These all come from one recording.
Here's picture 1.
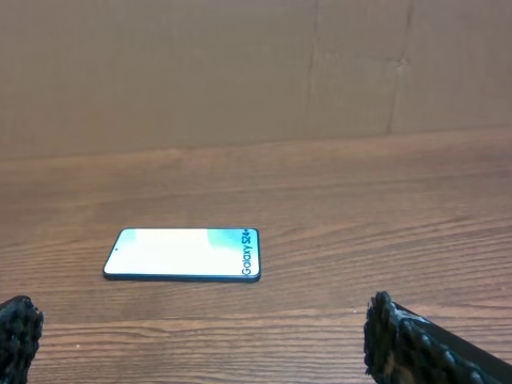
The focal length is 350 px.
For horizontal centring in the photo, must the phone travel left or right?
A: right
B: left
A: right
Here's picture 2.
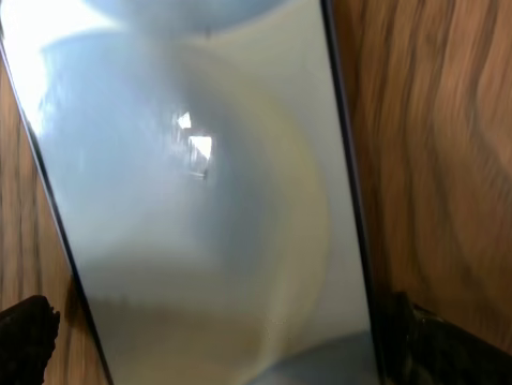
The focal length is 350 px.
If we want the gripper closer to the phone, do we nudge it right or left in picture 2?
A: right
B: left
B: left
